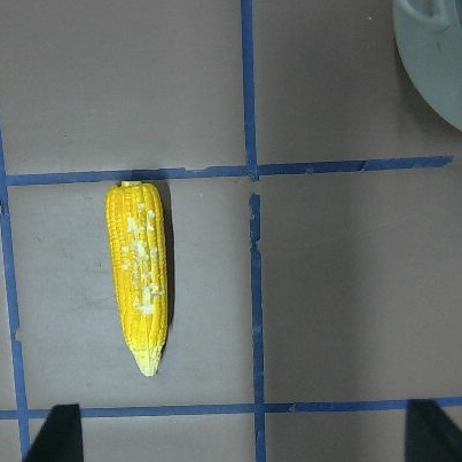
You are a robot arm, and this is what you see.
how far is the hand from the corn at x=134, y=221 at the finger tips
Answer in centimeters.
30.9
